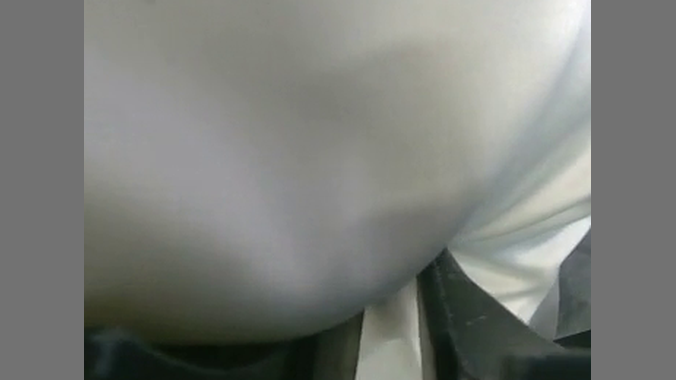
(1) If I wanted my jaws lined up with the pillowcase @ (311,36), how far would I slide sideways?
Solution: 1.1 centimetres left.
